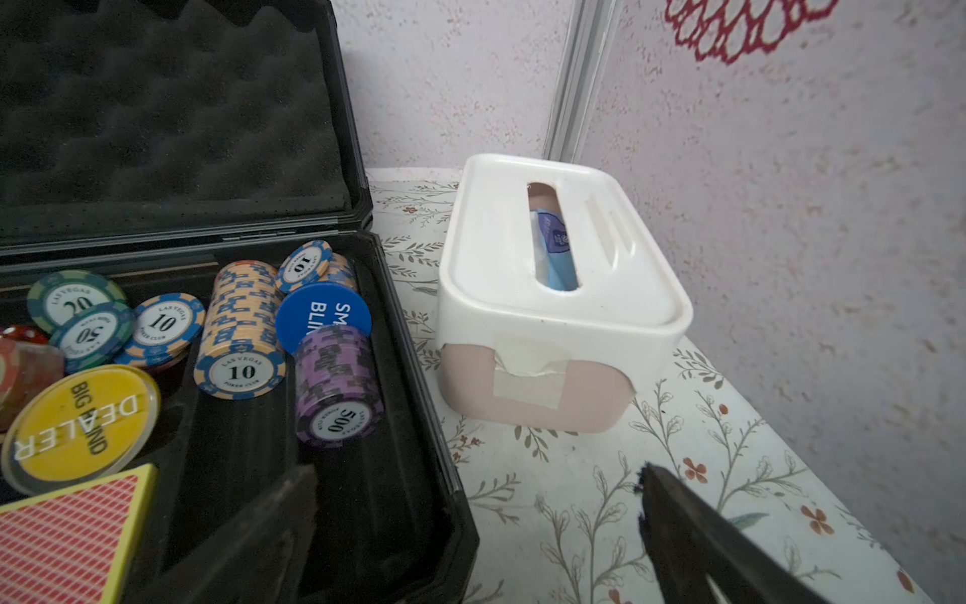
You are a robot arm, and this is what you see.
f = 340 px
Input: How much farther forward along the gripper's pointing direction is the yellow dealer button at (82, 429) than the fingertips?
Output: 43 millimeters
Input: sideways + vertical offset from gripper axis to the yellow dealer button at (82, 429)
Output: 174 millimeters to the left, 26 millimeters down
